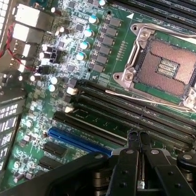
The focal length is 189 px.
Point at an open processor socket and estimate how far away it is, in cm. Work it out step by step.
Position in the image: (167, 64)
Opposite edges: (139, 58), (194, 78)
Size in the image = sqrt((194 - 139)**2 + (78 - 58)**2) = 59 px
True size ~ 6.1 cm
Distance = focal length * true size / size in the image = 189 * 6.1 / 59 = 19.5 cm
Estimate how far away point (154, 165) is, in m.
0.094
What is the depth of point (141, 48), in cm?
20.1
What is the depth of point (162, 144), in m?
0.202
